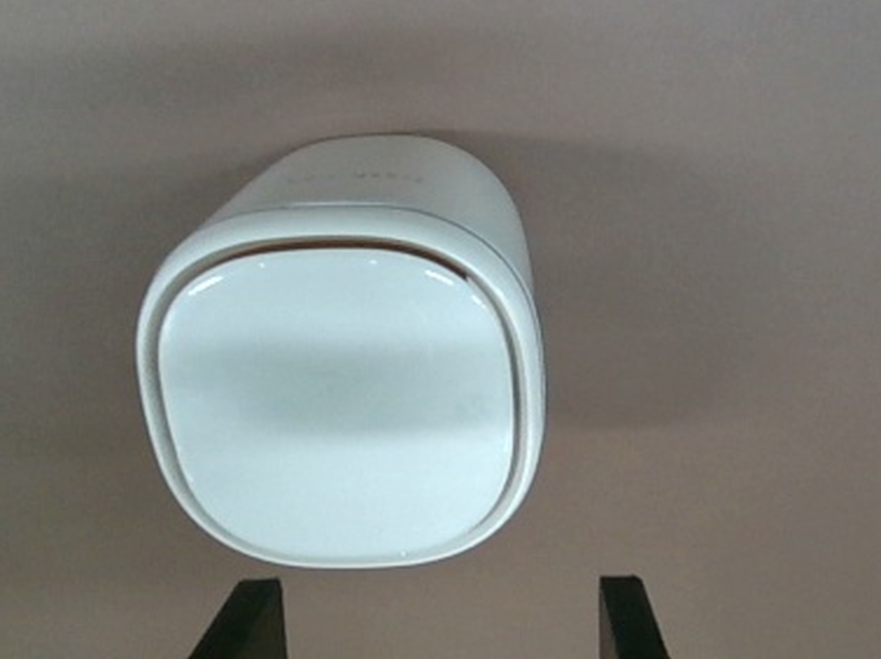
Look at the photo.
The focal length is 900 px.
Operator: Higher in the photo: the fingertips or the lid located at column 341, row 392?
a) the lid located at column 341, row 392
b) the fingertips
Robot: a
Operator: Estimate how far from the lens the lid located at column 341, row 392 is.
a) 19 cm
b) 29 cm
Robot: b
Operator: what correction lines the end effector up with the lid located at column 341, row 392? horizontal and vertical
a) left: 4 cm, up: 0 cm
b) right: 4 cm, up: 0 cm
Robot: a
